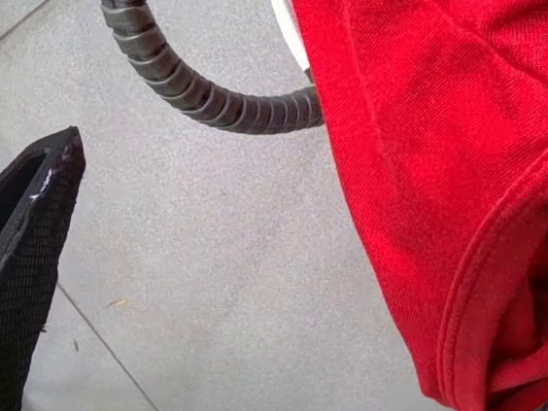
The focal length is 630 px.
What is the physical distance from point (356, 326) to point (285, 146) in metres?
0.237

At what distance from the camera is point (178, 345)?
818mm

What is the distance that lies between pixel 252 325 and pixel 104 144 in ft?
0.909

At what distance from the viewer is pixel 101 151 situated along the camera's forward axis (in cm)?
70.7

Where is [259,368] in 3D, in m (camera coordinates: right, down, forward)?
(-0.016, 0.204, 0.805)

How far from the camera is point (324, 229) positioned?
69.3cm

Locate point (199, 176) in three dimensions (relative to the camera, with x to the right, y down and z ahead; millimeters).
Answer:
(-80, -33, 695)

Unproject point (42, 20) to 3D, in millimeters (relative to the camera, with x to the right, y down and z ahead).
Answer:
(-243, -195, 658)

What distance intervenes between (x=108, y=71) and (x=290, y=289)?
316 millimetres

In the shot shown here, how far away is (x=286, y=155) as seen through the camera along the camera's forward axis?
26.01 inches

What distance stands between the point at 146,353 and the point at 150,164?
0.275 metres

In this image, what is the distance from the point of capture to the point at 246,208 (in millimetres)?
702

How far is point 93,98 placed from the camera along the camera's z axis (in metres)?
0.682

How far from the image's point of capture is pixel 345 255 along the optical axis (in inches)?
27.63

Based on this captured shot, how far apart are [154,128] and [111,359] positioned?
34.9 cm

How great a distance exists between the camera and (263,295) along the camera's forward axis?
75.2cm

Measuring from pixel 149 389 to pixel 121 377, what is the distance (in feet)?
0.132

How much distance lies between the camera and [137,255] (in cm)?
76.4
